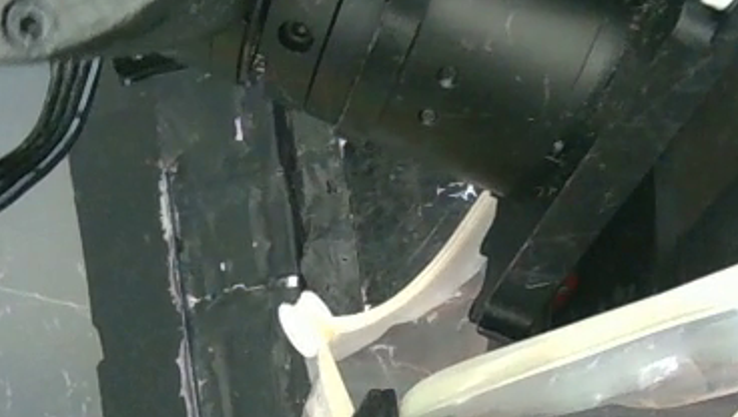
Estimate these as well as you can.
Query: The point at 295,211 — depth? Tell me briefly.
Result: The point at 295,211 lies at roughly 15.8 inches from the camera.
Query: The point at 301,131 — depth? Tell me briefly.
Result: The point at 301,131 lies at roughly 15.9 inches from the camera.
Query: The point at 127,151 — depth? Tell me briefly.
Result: The point at 127,151 lies at roughly 17.3 inches from the camera.
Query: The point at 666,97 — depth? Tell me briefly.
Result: The point at 666,97 lies at roughly 5.1 inches from the camera.
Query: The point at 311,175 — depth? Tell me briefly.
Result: The point at 311,175 lies at roughly 15.7 inches from the camera.
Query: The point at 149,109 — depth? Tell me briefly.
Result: The point at 149,109 lies at roughly 17.2 inches from the camera.
